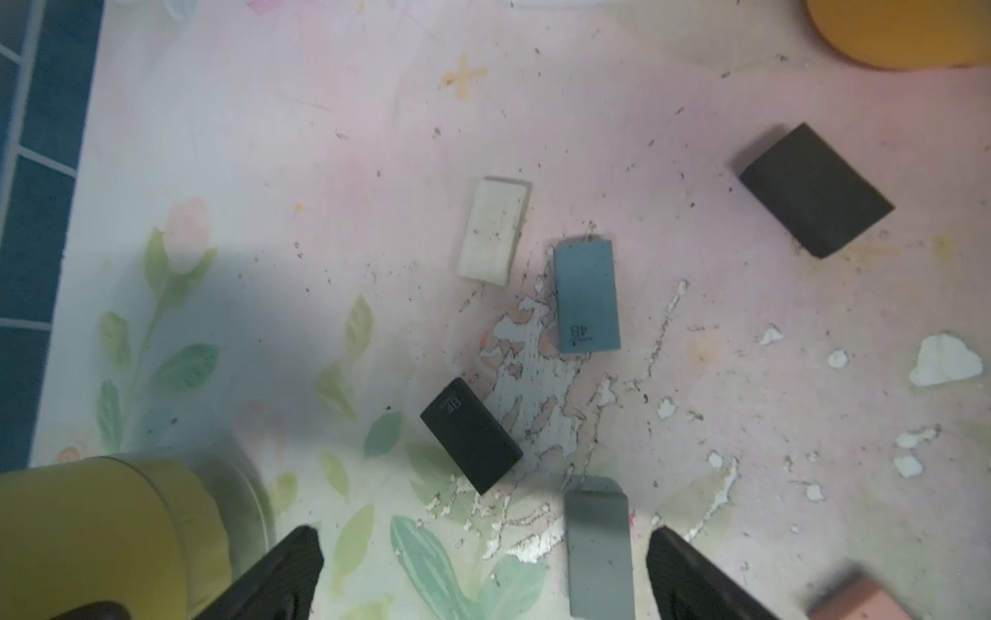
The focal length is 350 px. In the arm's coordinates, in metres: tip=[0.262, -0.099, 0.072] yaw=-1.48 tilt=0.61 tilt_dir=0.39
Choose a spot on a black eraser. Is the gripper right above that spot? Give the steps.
Black eraser: pixel (459, 420)
Going straight down, the gripper lands at: (513, 466)
Gap right in the picture ~ -0.024 m
Gap up in the picture ~ 0.017 m
Picture right, in the arm's axes = (cos(yaw), sin(yaw)) = (cos(-1.48), sin(-1.48)) = (0.091, -0.996)
Picture up, in the arm's axes = (-sin(yaw), cos(yaw)) = (0.996, 0.091)
Move = gap right * picture right + gap up * picture up = -0.024 * (0.091, -0.996) + 0.017 * (0.996, 0.091) = (0.015, 0.025) m
Target = tip + move = (0.262, -0.099) + (0.015, 0.025) = (0.277, -0.074) m
Distance to move = sqrt(0.015**2 + 0.025**2) = 0.029 m
Lined up (within 0.02 m)? 0.029 >= 0.02, so no
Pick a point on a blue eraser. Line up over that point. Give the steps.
Blue eraser: pixel (583, 261)
Going straight down, the gripper lands at: (513, 466)
Gap right in the picture ~ 0.031 m
Gap up in the picture ~ 0.080 m
Picture right, in the arm's axes = (cos(yaw), sin(yaw)) = (cos(-1.48), sin(-1.48)) = (0.091, -0.996)
Picture up, in the arm's axes = (-sin(yaw), cos(yaw)) = (0.996, 0.091)
Move = gap right * picture right + gap up * picture up = 0.031 * (0.091, -0.996) + 0.080 * (0.996, 0.091) = (0.083, -0.024) m
Target = tip + move = (0.262, -0.099) + (0.083, -0.024) = (0.345, -0.123) m
Distance to move = sqrt(0.083**2 + (-0.024)**2) = 0.086 m
Already lined up (within 0.02 m)? 0.086 >= 0.02, so no
